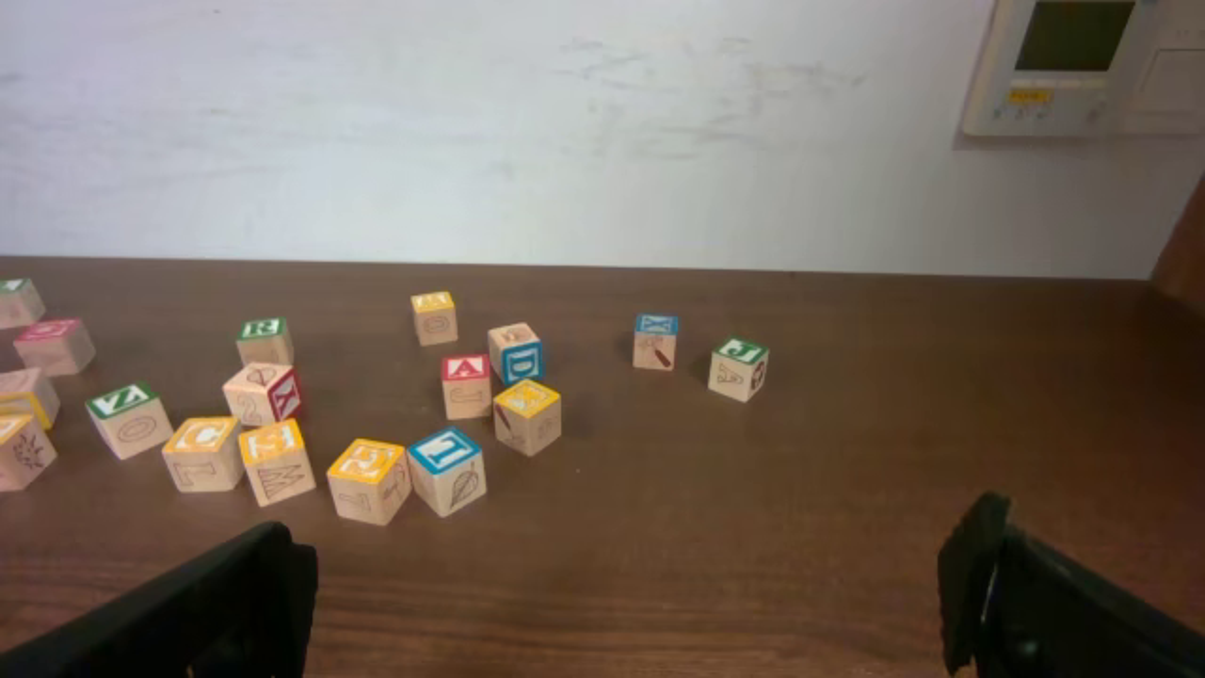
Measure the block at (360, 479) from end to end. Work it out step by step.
Real size ≈ 4.4 cm
Edge pixels: (327, 474), (411, 488)
Size in the image = √((411 - 327)² + (488 - 474)²) = 85 px
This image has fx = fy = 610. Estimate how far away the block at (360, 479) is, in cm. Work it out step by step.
Distance from the camera = focal length × real size / size in the image = 610 × 4.4 / 85 = 31.6 cm
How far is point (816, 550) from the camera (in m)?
0.314
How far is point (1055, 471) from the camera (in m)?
0.372
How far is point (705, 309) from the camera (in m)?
0.557
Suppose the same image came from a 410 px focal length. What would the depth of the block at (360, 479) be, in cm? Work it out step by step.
Distance from the camera = focal length × real size / size in the image = 410 × 4.4 / 85 = 21.2 cm
